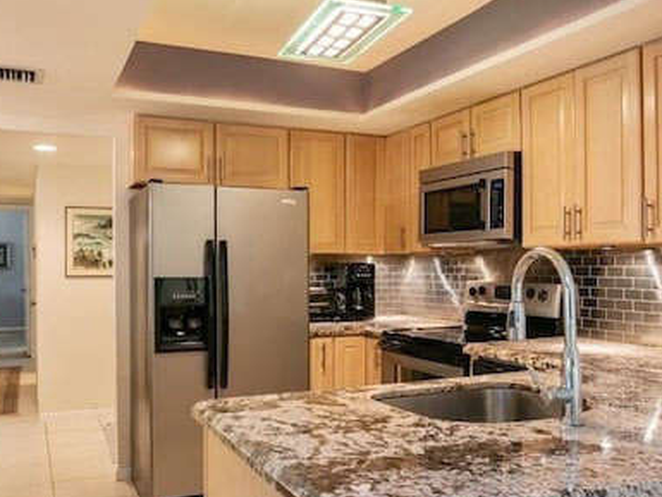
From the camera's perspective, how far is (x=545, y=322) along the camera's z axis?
3271mm

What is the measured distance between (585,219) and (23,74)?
8.57 ft

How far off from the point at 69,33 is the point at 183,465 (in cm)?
209

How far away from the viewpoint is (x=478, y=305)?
12.1 feet

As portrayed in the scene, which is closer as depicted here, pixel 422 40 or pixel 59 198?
pixel 422 40

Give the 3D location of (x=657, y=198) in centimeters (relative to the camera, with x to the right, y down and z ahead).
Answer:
(128, -19, 256)

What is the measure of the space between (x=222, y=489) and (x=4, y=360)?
829cm

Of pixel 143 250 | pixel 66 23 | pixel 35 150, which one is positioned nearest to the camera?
pixel 66 23

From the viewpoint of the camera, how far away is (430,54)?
3.53m

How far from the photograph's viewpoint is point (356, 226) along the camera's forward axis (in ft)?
14.3

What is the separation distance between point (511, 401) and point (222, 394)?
6.37 ft

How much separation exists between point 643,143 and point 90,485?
11.1ft

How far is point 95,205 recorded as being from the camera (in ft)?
19.3

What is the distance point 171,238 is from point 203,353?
2.03ft

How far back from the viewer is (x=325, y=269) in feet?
15.0

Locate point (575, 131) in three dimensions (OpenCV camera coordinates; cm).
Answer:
(109, -52, 293)

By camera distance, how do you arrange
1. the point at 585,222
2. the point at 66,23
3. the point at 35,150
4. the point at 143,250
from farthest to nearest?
the point at 35,150 > the point at 143,250 > the point at 585,222 > the point at 66,23

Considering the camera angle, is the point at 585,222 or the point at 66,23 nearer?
the point at 66,23

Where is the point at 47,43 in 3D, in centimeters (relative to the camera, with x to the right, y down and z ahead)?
(-113, -81, 262)

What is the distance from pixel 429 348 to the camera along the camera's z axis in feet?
11.1

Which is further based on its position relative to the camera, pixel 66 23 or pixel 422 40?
pixel 422 40

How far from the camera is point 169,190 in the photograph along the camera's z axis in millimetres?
3334

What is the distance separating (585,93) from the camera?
2883 millimetres
